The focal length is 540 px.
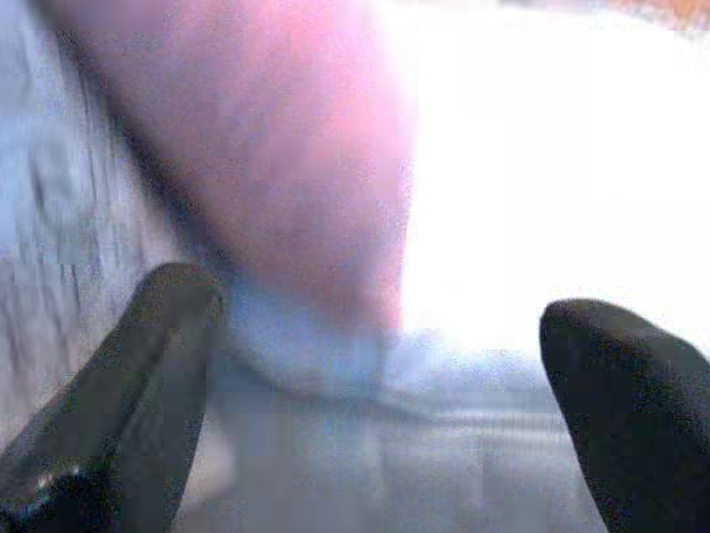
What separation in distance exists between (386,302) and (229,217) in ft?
0.334

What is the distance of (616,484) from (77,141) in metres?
0.195

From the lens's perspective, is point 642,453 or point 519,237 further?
point 519,237

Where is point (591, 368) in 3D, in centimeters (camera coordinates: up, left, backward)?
(-1.6, -3.8, -8.8)

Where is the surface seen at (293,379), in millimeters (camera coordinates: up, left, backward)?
(-70, 38, -337)

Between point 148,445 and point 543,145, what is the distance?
1.811 feet

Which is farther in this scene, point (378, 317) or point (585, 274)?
point (585, 274)

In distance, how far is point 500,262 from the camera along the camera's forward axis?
385 millimetres

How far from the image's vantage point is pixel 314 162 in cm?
24.0

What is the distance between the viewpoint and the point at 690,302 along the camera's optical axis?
1.292 feet

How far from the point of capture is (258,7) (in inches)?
8.13

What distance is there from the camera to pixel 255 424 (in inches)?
14.24

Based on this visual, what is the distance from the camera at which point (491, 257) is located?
1.273 feet

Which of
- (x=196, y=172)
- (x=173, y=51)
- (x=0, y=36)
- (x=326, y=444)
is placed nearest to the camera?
(x=0, y=36)

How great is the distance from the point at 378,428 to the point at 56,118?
0.275 meters

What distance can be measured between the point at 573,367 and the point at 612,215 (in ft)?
1.330

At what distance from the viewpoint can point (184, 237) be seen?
250 mm

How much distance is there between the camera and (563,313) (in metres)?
0.098

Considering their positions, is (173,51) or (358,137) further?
(358,137)

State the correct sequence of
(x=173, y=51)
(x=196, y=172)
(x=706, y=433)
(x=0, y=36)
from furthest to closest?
1. (x=196, y=172)
2. (x=173, y=51)
3. (x=0, y=36)
4. (x=706, y=433)

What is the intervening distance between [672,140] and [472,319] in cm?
40.2

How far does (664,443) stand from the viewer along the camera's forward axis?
70mm

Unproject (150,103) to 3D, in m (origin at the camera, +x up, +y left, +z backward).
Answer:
(0.066, 0.082, -0.216)
